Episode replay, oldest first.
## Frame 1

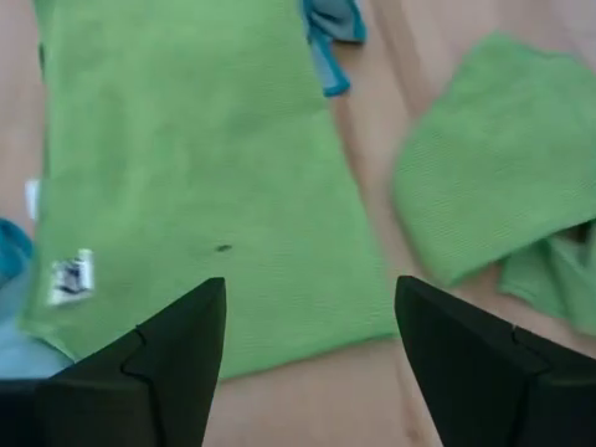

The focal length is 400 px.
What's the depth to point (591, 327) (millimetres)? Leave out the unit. 194
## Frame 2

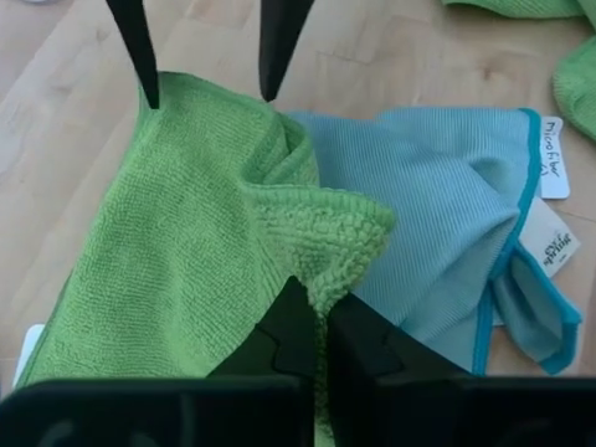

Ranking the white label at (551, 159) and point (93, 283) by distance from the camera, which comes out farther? white label at (551, 159)
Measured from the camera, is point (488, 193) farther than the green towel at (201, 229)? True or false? False.
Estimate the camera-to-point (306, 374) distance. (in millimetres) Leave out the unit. 60
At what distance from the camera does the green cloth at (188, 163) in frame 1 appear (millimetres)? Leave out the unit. 254
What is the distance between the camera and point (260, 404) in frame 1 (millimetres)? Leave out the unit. 197
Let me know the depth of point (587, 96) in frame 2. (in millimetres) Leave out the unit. 230
